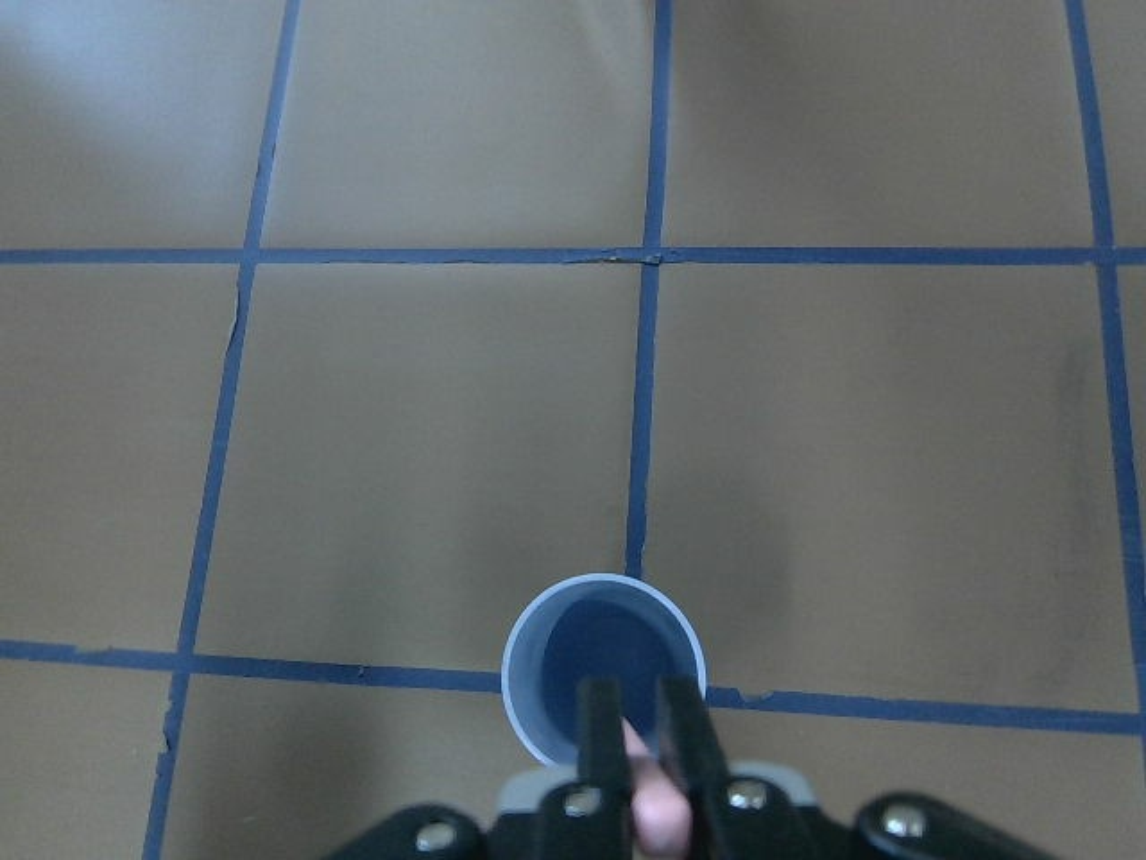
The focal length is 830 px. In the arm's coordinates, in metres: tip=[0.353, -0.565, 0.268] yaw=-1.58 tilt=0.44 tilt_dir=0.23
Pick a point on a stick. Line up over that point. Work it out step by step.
Stick: pixel (659, 821)
Where the gripper would land: (666, 713)
Gap right in the image ≈ 0.005 m
Gap up in the image ≈ -0.012 m
Image right, in the arm's axes = (cos(yaw), sin(yaw)) = (cos(-1.58), sin(-1.58)) = (-0.009, -1.000)
Image up, in the arm's axes = (-sin(yaw), cos(yaw)) = (1.000, -0.009)
Move = gap right × image right + gap up × image up = 0.005 × (-0.009, -1.000) + (-0.012) × (1.000, -0.009) = (-0.012, -0.005) m
New position = tip + move = (0.353, -0.565) + (-0.012, -0.005) = (0.341, -0.570) m
Distance to move = √((-0.012)² + (-0.005)²) = 0.013 m
Lined up before moving (within 0.02 m)? 0.013 < 0.02, so yes
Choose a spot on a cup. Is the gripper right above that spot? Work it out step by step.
Cup: pixel (561, 667)
Where the gripper would land: (666, 713)
Gap right in the image ≈ -0.048 m
Gap up in the image ≈ 0.023 m
Image right, in the arm's axes = (cos(yaw), sin(yaw)) = (cos(-1.58), sin(-1.58)) = (-0.009, -1.000)
Image up, in the arm's axes = (-sin(yaw), cos(yaw)) = (1.000, -0.009)
Move = gap right × image right + gap up × image up = -0.048 × (-0.009, -1.000) + 0.023 × (1.000, -0.009) = (0.023, 0.048) m
New position = tip + move = (0.353, -0.565) + (0.023, 0.048) = (0.376, -0.517) m
Distance to move = √(0.023² + 0.048²) = 0.053 m
Lined up (within 0.02 m)? 0.053 ≥ 0.02, so no
